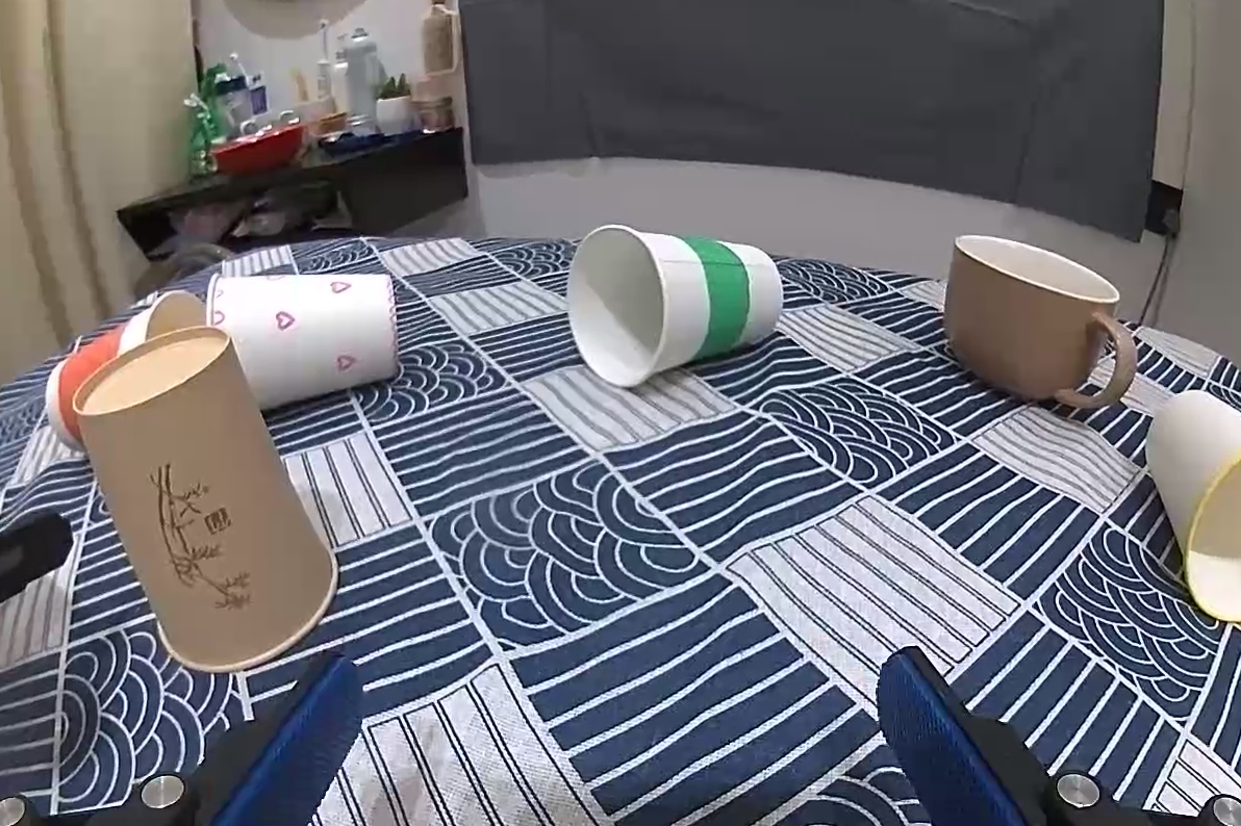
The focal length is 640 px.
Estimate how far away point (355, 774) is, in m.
0.14
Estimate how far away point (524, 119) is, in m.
0.96
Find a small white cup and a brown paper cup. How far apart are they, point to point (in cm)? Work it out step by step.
Small white cup: at (726, 303), depth ≈ 28.4 cm
Brown paper cup: at (228, 557), depth ≈ 15.1 cm
Offset across the image ≈ 18.7 cm
Depth offset = 28.4 - 15.1 = 13.3 cm
Straight-line distance = √(offset across the image² + depth offset²) = √(18.7² + 13.3²) = 22.9 cm
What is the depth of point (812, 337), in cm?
34.8
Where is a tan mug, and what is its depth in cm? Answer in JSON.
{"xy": [1027, 317], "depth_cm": 25.6}
